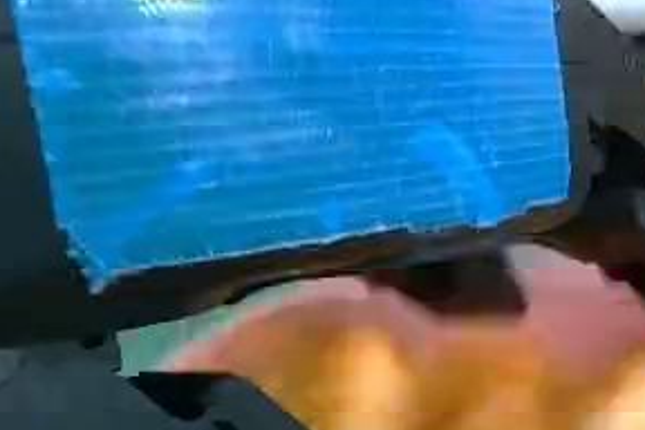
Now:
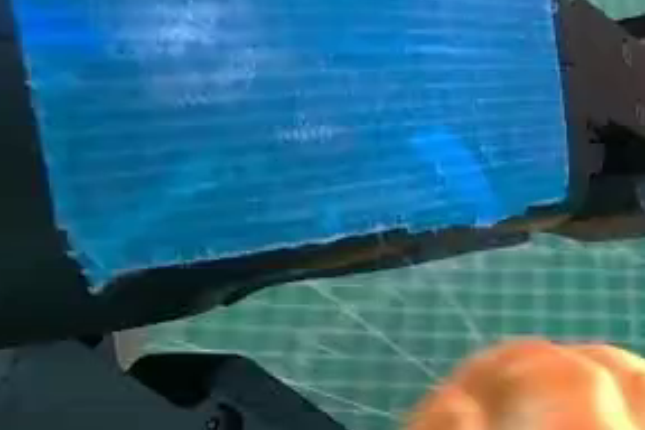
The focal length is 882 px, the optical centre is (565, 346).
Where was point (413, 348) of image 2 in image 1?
out of view
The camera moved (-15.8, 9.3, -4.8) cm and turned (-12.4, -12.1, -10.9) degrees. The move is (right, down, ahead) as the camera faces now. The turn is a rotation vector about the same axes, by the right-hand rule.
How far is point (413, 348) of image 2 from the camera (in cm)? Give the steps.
Same point in image 1: out of view, so can't triangulate
Depth ≈ 25.1 cm
